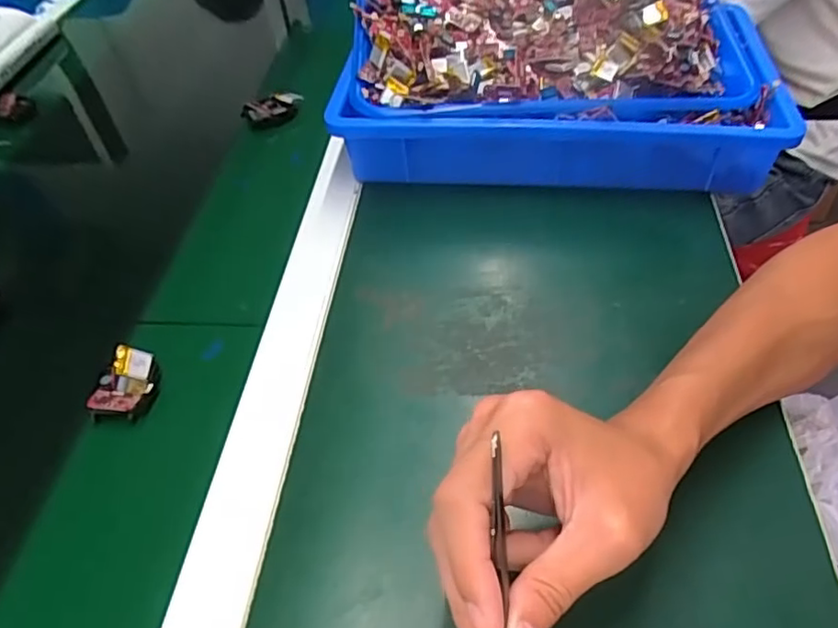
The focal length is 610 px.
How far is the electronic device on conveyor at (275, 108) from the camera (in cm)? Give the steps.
Edge pixels: (242, 118), (303, 98)
True span ≈ 6.4 cm
Span in the image = √((303 - 242)² + (118 - 98)²) = 64 px
Distance = focal length · true span / span in the image = 610 · 6.4 / 64 = 61.0 cm
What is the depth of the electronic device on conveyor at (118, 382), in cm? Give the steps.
Edge pixels: (135, 347), (95, 420)
True span ≈ 5.3 cm
Span in the image = √((135 - 95)² + (420 - 347)²) = 83 px
Distance = focal length · true span / span in the image = 610 · 5.3 / 83 = 39.0 cm
